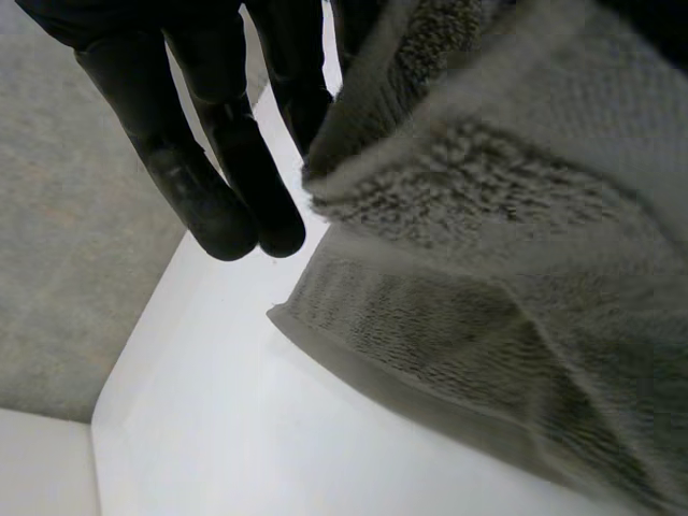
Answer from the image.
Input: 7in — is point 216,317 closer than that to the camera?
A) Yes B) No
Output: B) No
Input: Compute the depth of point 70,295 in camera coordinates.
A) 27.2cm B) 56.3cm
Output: B) 56.3cm
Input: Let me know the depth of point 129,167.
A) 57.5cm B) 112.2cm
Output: A) 57.5cm
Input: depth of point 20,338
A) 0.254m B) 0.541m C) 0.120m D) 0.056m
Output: B) 0.541m
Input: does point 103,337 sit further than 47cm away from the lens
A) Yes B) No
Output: A) Yes
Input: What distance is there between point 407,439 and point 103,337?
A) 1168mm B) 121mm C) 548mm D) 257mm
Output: C) 548mm
